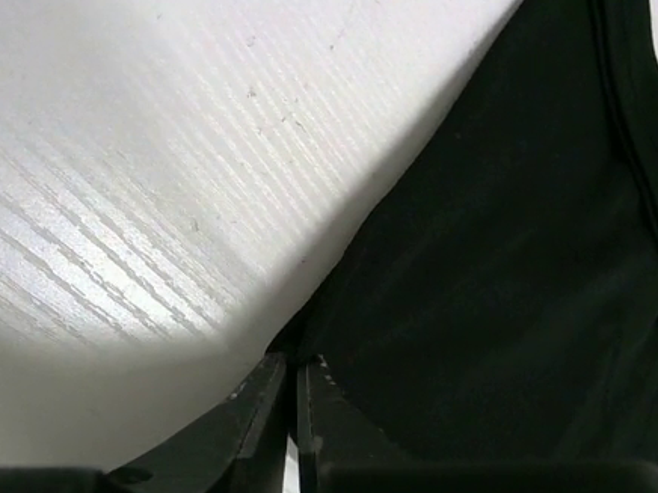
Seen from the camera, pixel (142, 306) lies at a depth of 5.0 in.
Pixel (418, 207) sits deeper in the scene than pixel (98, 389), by 2.6 in.
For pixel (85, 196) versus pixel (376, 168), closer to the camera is pixel (85, 196).
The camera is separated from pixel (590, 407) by 10.4 in.
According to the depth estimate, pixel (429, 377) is 7.4 in from the camera.
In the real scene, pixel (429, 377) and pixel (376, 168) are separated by 2.7 in, point to point.
